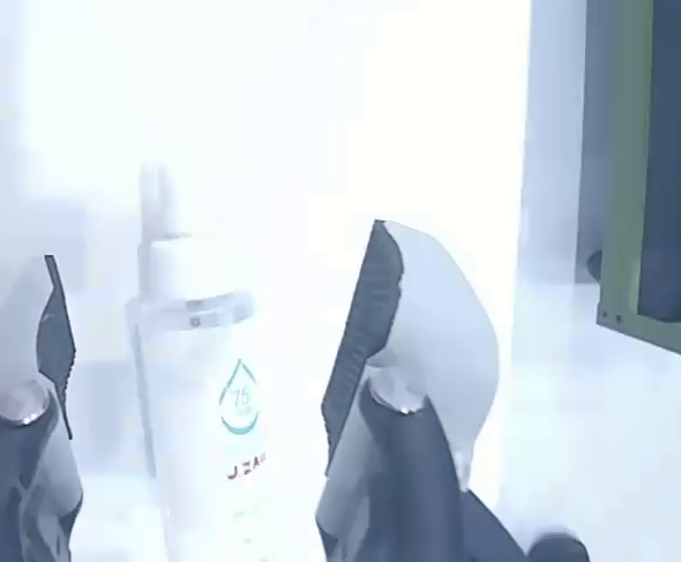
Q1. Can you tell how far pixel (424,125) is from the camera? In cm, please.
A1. 21cm.

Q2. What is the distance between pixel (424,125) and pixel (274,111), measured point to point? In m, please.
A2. 0.05m.

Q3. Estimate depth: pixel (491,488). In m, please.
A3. 0.22m.

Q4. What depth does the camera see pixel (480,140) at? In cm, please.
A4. 21cm.

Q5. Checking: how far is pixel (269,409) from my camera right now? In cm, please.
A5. 21cm.

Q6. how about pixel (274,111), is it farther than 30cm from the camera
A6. No.

